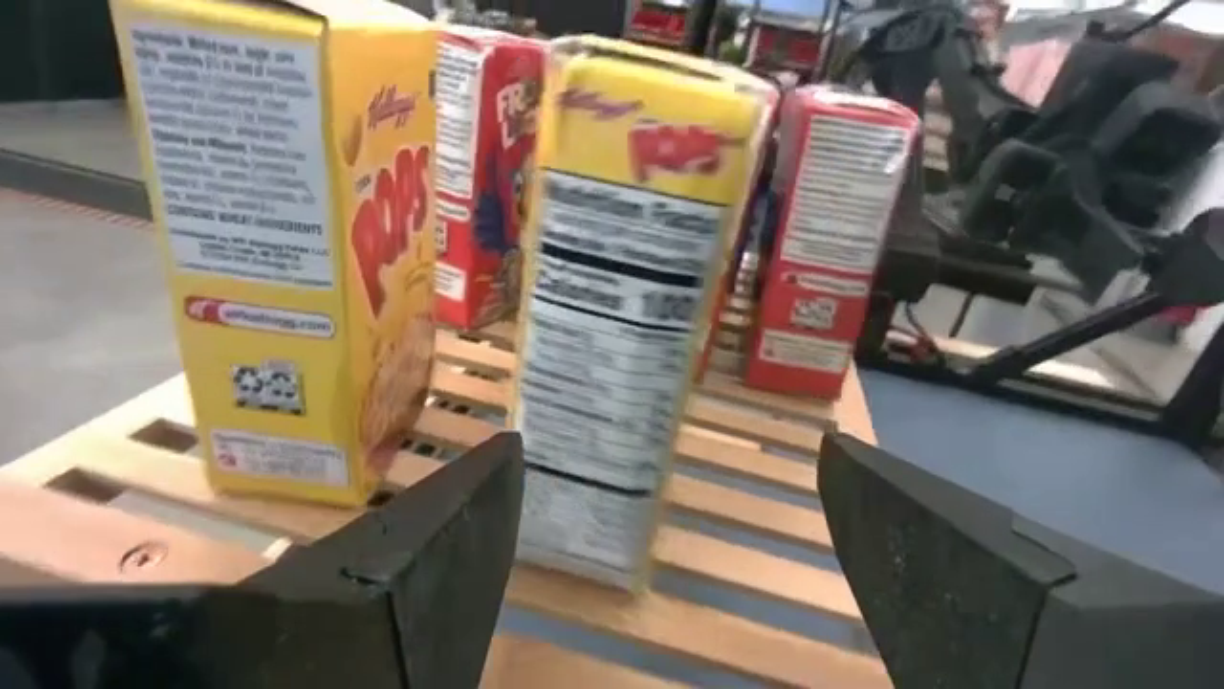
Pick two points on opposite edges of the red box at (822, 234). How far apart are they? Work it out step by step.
True span ≈ 12.1 cm
Edges: (786, 390), (856, 94)
Span in the image = √((856 - 786)² + (390 - 94)²) = 304 px
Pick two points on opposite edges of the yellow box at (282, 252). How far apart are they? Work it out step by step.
True span ≈ 7.6 cm
Edges: (165, 252), (433, 252)
Span in the image = 433 - 165 = 268 px
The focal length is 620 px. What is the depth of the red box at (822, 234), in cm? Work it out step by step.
Depth = focal length × true span / span in the image = 620 × 12.1 / 304 = 24.7 cm
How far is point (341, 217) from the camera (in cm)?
13.7
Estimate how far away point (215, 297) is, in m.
0.14
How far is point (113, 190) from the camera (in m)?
3.16
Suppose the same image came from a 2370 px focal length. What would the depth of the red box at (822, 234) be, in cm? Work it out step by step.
Depth = focal length × true span / span in the image = 2370 × 12.1 / 304 = 94.3 cm
